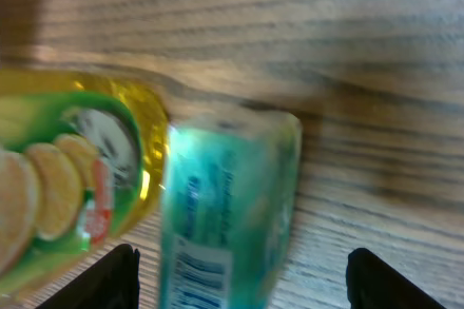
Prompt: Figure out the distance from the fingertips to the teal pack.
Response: 3.1 cm

